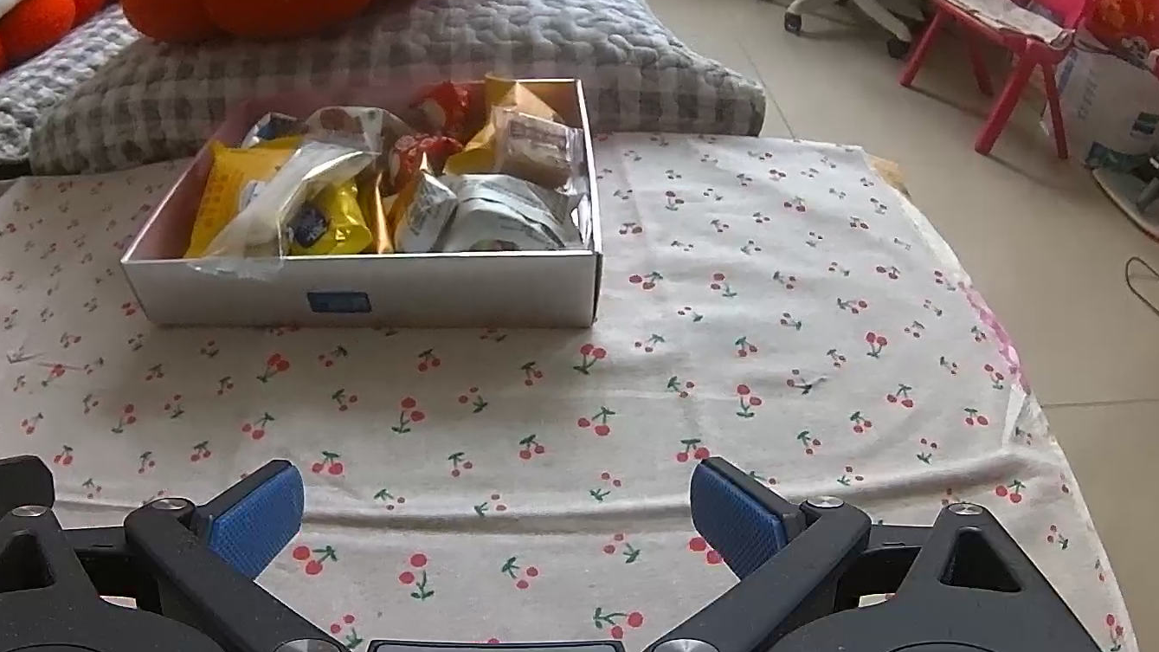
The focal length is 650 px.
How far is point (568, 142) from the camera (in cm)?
35.2
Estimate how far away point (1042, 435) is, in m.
0.241
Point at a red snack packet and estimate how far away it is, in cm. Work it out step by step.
Pixel: (398, 164)
Edges: (388, 168), (453, 138)
Span in the image = sqrt((453 - 388)^2 + (168 - 138)^2) = 72 px
Actual span: about 4.4 cm
Distance from the camera = focal length * actual span / span in the image = 650 * 4.4 / 72 = 39.7 cm
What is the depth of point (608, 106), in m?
0.459
